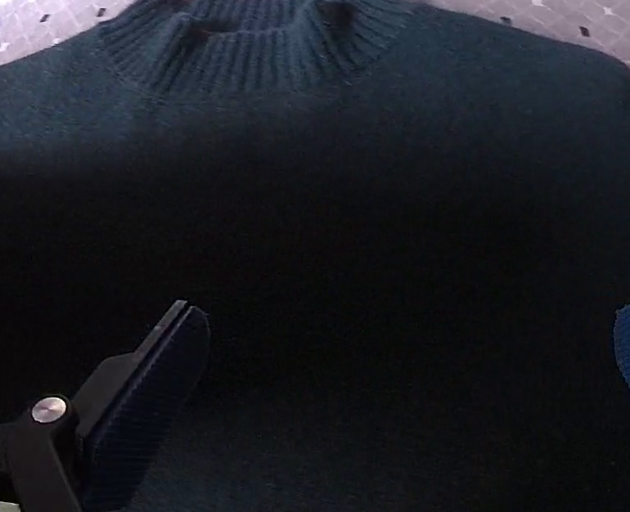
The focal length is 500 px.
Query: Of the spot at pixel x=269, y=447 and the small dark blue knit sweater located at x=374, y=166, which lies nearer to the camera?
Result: Pretty sure it's the spot at pixel x=269, y=447.
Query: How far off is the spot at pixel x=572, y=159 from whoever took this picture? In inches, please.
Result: The spot at pixel x=572, y=159 sits about 8.0 in away.
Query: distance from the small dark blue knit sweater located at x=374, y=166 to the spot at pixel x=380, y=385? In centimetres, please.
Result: Somewhere around 9.3 cm.
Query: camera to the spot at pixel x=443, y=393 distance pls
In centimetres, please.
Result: About 17.6 cm from the camera.
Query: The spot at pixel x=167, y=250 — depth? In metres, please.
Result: It's 0.208 m away.
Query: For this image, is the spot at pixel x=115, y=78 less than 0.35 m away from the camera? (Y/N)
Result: Y
